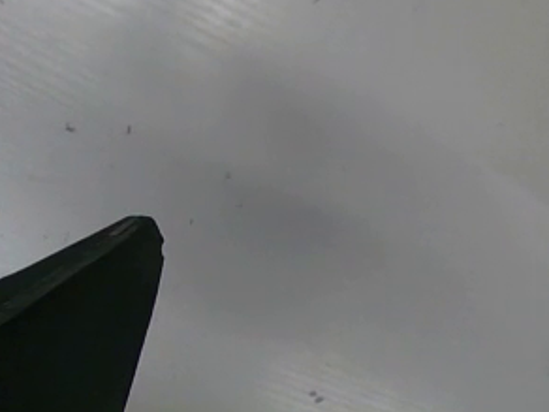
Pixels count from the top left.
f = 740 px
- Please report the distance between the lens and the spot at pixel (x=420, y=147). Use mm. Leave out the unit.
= 383
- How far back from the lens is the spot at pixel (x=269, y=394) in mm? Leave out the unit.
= 406
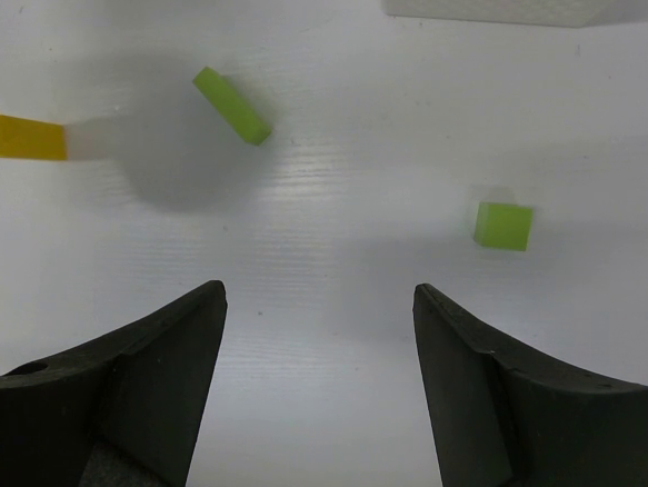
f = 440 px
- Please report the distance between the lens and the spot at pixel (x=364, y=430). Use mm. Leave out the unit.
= 304
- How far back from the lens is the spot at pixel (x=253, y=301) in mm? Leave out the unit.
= 302
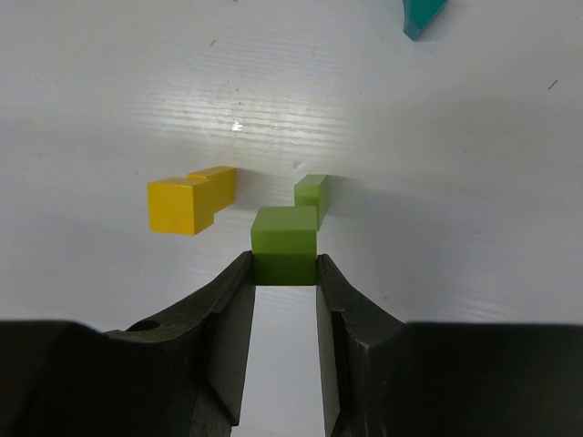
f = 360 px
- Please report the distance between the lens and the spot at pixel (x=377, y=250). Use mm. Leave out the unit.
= 238
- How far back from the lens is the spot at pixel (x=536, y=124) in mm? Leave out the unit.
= 206
